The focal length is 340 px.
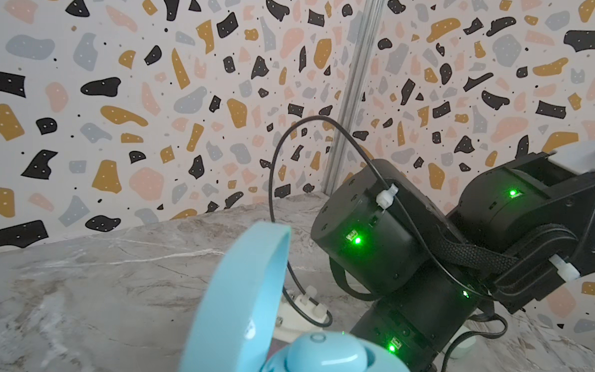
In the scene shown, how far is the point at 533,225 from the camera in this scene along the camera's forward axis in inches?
7.10

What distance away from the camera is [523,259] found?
176 millimetres

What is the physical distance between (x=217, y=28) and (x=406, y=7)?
46.2 centimetres

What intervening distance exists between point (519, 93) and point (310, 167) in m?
0.52

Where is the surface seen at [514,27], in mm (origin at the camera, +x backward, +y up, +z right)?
(-651, 299, 441)

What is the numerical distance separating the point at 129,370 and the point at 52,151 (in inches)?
12.23

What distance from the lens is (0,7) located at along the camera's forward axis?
0.42m

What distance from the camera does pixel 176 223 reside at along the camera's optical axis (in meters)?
0.64

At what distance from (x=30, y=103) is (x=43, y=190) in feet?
0.38

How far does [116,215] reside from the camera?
60.3cm

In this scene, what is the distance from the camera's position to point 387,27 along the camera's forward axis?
0.83 metres

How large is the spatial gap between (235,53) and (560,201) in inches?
22.89

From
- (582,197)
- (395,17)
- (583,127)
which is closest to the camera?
(582,197)

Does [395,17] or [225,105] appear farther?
[395,17]

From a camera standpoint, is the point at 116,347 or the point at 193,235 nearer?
the point at 116,347

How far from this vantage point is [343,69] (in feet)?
2.82

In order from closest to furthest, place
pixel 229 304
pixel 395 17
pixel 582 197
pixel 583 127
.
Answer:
pixel 229 304 → pixel 582 197 → pixel 583 127 → pixel 395 17

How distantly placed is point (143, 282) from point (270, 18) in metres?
0.48

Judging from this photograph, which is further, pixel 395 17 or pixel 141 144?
pixel 395 17

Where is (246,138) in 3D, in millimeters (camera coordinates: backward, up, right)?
(-728, 90, -103)

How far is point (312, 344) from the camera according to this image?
0.08 m

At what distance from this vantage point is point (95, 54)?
1.641 ft

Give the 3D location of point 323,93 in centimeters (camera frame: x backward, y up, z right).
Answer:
(-84.4, 21.0, 7.1)
